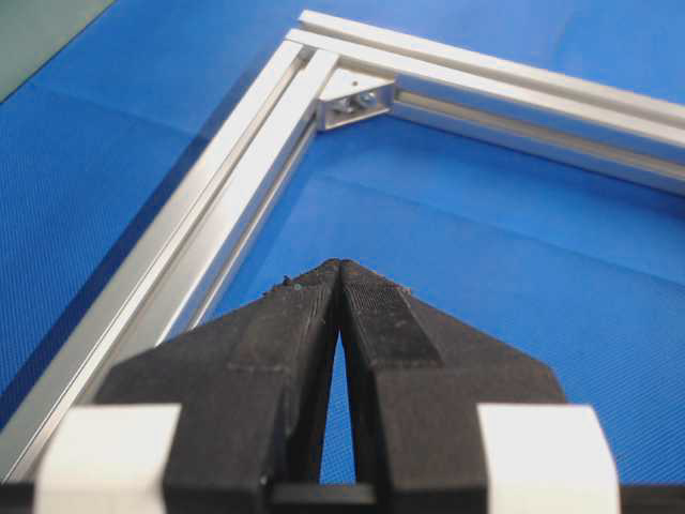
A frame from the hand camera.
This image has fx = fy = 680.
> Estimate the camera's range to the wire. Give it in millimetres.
Not in frame.
> Give an estimate of the distance between the spot at pixel (76, 393) and the spot at pixel (600, 203). Give it in millimetres.
235
> Please estimate how far the spot at pixel (639, 127) lies from the spot at pixel (107, 395). Give it in millimetres.
295
> Point to a corner bracket.
(353, 102)
